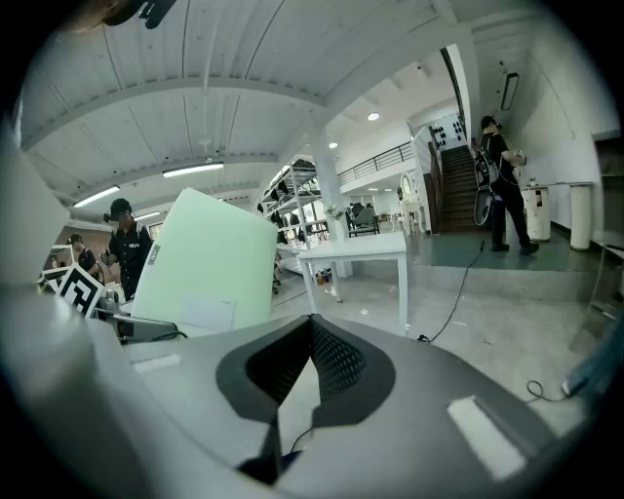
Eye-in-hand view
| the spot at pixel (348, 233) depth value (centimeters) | 240.6 |
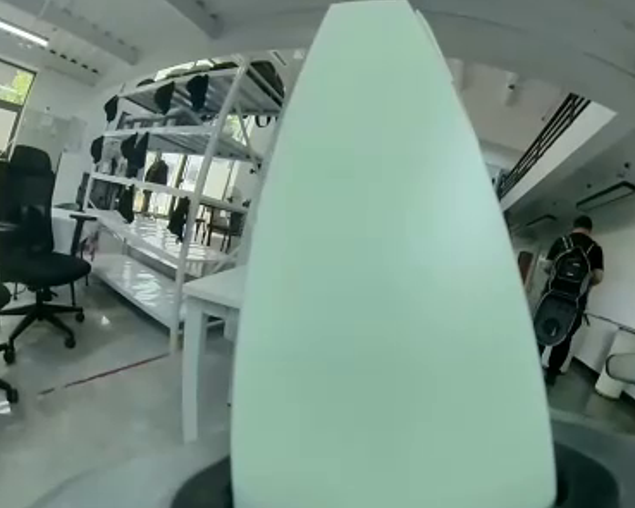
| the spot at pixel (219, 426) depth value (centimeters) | 110.4 |
